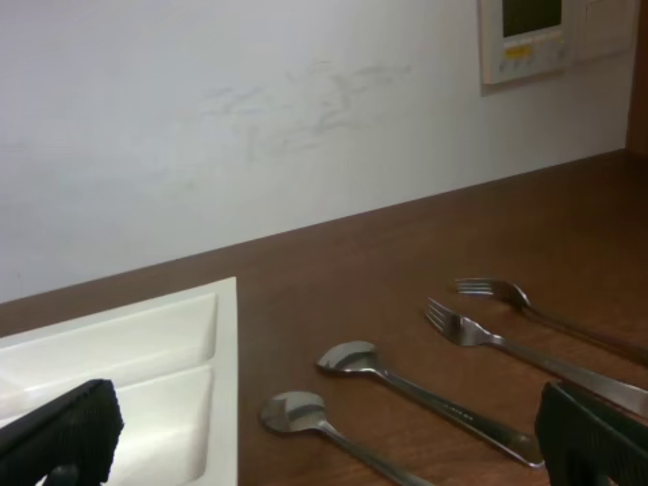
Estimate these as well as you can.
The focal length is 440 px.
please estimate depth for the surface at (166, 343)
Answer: The surface at (166, 343) sits about 41.9 cm away.
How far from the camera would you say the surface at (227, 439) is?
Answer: Depth: 26.3 cm.
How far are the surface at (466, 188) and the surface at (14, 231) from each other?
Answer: About 63.4 cm.
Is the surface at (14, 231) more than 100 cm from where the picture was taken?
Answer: no
